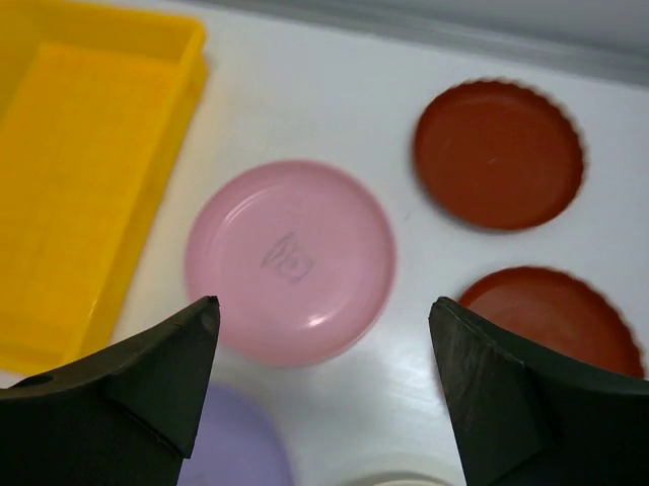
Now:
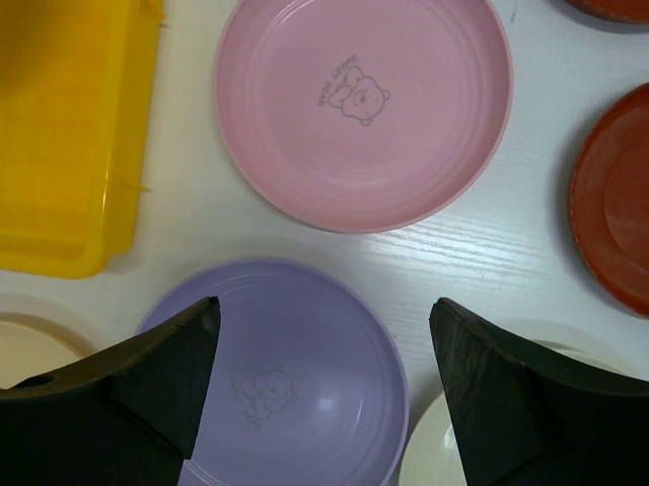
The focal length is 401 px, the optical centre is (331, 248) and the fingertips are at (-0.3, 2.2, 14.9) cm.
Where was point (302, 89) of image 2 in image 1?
[252, 253]
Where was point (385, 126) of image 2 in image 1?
[310, 284]
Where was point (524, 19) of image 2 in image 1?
[416, 219]
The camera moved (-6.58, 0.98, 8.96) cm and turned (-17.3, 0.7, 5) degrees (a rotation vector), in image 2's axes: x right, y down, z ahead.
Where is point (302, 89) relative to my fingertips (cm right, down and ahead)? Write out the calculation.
In image 1: (252, 253)
Lens distortion: small
Corrected for the turn = (252, 253) rotated by (17.3, -0.7, -5) degrees = (239, 136)
Parallax in x = 239 − 302 = -63 px
Pixels from centre = 239 − 331 = -92 px
Depth = (focal length × move right − pixels from centre × move ahead) ÷ parallax = (401 × (-6.58) − (-92) × 8.96) ÷ (-63) = (-2638.58 − (-824.32)) ÷ (-63) = -1814.26 ÷ (-63) = 28.8 cm
Right of the camera = (x − centre x) × depth ÷ focal length = (302 − 331) × 28.8 ÷ 401 = -2.1 cm
Down from the camera = (y − centre y) × depth ÷ focal length = (89 − 248) × 28.8 ÷ 401 = -11.4 cm
Offset = (right, down, depth) − fingertips = (-2.1, -11.4, 28.8) − (-0.3, 2.2, 14.9) = (-1.8, -13.6, 13.9) cm
Would the fingertips close on that exact spot? no
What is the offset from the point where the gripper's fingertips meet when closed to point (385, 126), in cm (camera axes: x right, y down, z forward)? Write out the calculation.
In image 1: (310, 284)
Lens distortion: small
Corrected for the turn = (310, 284) rotated by (17.3, -0.7, -5) degrees = (303, 164)
Parallax in x = 303 − 385 = -82 px
Pixels from centre = 303 − 331 = -28 px
Depth = (focal length × move right − pixels from centre × move ahead) ÷ parallax = (401 × (-6.58) − (-28) × 8.96) ÷ (-82) = (-2638.58 − (-250.88)) ÷ (-82) = -2387.7 ÷ (-82) = 29.1 cm
Right of the camera = (x − centre x) × depth ÷ focal length = (385 − 331) × 29.1 ÷ 401 = 3.9 cm
Down from the camera = (y − centre y) × depth ÷ focal length = (126 − 248) × 29.1 ÷ 401 = -8.9 cm
Offset = (right, down, depth) − fingertips = (3.9, -8.9, 29.1) − (-0.3, 2.2, 14.9) = (4.2, -11.1, 14.2) cm
Would the fingertips close on that exact spot? no
